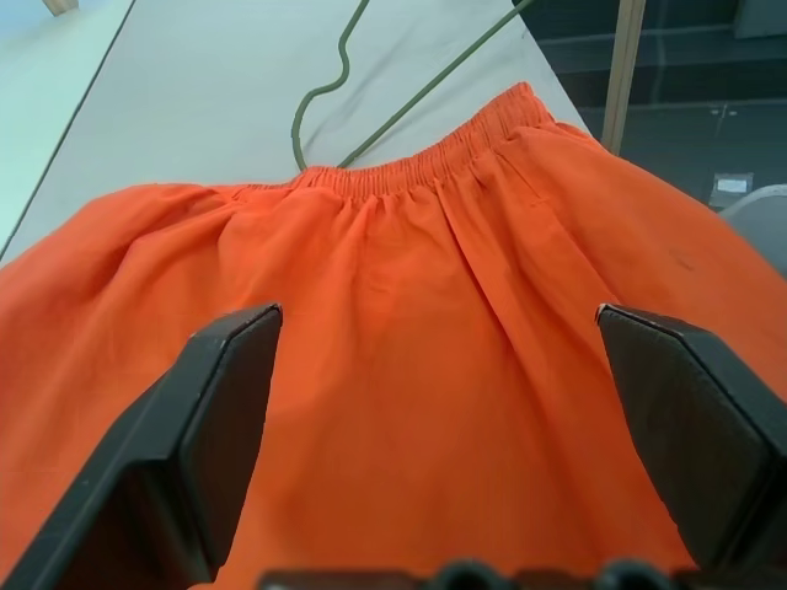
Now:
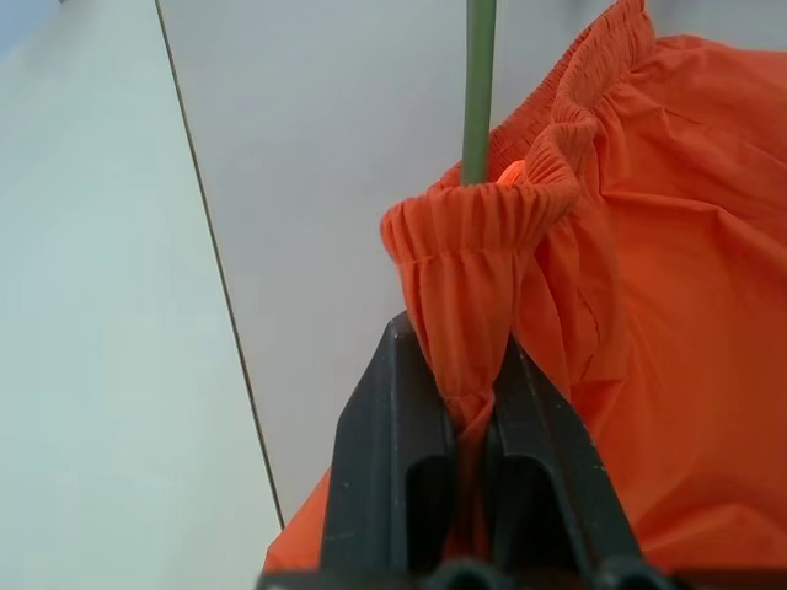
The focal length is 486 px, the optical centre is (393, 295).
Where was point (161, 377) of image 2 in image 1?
out of view
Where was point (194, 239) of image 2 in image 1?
[15, 213]
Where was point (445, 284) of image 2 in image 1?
moved
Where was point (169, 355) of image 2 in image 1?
out of view
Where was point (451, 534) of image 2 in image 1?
on the gripper
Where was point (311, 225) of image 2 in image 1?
hidden
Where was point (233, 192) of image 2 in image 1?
[73, 184]
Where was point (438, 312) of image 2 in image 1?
moved
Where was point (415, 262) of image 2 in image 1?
moved
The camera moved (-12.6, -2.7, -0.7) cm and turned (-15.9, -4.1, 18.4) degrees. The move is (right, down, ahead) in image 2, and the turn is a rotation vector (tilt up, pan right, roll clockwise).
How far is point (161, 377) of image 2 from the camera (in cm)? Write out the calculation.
In image 1: out of view, so can't triangulate
Depth by eye ~ 34.4 cm
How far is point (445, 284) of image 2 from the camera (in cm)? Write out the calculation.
In image 1: it moved, so can't triangulate
Depth by eye ~ 6.4 cm
